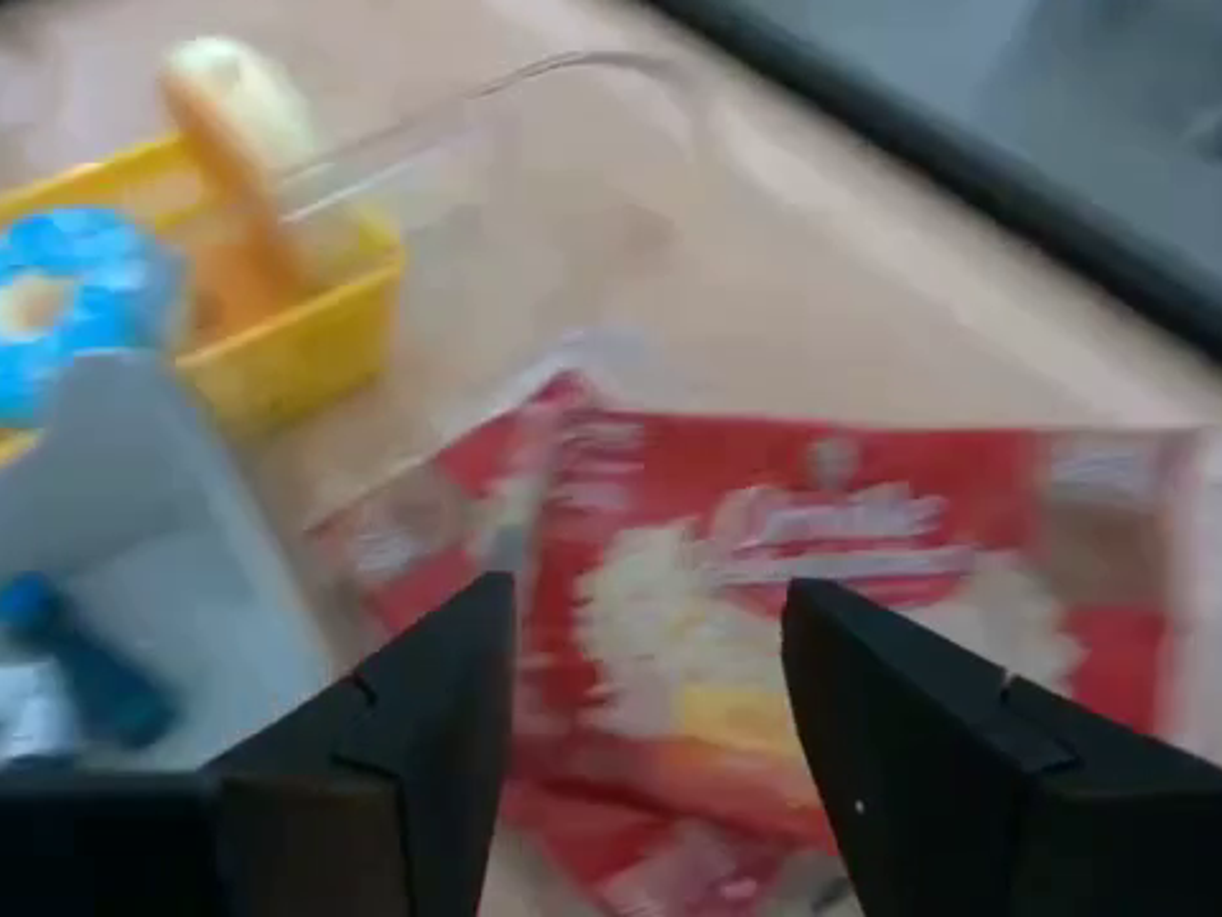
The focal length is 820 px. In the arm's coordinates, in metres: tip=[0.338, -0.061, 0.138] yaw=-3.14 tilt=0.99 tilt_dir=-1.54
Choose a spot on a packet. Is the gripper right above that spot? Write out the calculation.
Packet: pixel (767, 485)
Going straight down, the gripper lands at: (627, 794)
Offset right in the picture ≈ 0.038 m
Offset up in the picture ≈ 0.072 m
Picture right, in the arm's axes = (cos(yaw), sin(yaw)) = (cos(-3.14), sin(-3.14)) = (-1.000, -0.002)
Picture up, in the arm's axes = (-sin(yaw), cos(yaw)) = (0.002, -1.000)
Move = offset right · picture right + offset up · picture up = 0.038 · (-1.000, -0.002) + 0.072 · (0.002, -1.000) = (-0.038, -0.072) m
Target = tip + move = (0.338, -0.061) + (-0.038, -0.072) = (0.300, -0.133) m
Distance to move = √((-0.038)² + (-0.072)²) = 0.081 m
Lined up (within 0.02 m)? 0.081 ≥ 0.02, so no
